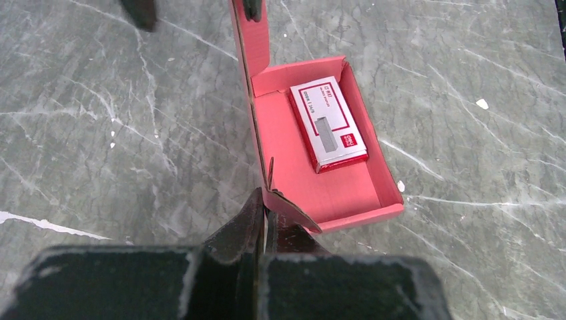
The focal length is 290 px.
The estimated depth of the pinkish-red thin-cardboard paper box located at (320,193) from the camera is twenty-one centimetres.
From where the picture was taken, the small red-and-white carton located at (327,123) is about twenty-one centimetres away.
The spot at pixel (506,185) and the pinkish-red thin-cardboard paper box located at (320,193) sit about fourteen centimetres from each other.
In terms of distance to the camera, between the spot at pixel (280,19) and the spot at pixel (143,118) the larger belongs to the spot at pixel (280,19).
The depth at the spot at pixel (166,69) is twenty-six centimetres.
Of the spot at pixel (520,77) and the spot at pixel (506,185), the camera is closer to the spot at pixel (506,185).
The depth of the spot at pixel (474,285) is nineteen centimetres.
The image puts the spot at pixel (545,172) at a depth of twenty-one centimetres.
